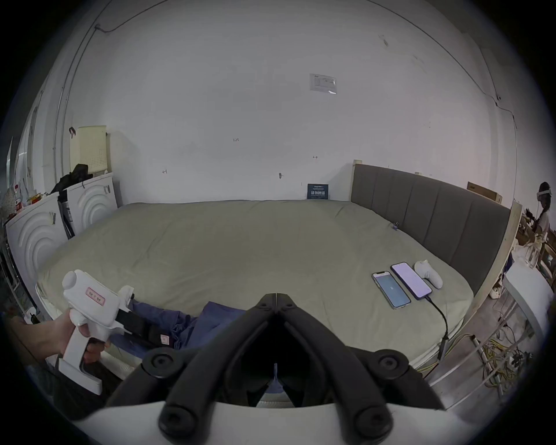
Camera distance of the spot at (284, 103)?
It's roughly 102.3cm from the lens.
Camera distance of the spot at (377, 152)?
It's roughly 119.6cm from the lens.
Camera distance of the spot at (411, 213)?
It's roughly 58.5cm from the lens.
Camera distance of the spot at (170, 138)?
It's roughly 102.6cm from the lens.
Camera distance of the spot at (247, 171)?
It's roughly 119.8cm from the lens.
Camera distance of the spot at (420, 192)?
It's roughly 53.0cm from the lens.
